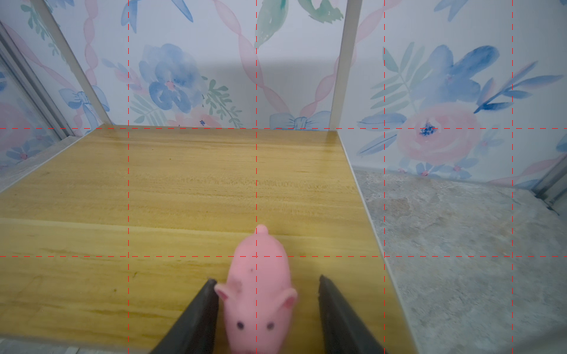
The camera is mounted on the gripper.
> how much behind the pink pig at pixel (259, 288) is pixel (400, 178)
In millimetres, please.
336
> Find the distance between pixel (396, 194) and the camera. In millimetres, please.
384
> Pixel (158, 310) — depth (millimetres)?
98
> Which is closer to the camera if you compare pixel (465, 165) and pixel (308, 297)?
pixel (308, 297)
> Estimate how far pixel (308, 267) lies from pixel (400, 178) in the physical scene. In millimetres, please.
398
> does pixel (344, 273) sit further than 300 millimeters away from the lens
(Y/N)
N
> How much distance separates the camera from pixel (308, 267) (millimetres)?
113
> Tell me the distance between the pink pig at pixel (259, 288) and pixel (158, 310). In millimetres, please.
56
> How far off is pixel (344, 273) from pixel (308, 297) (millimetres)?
24
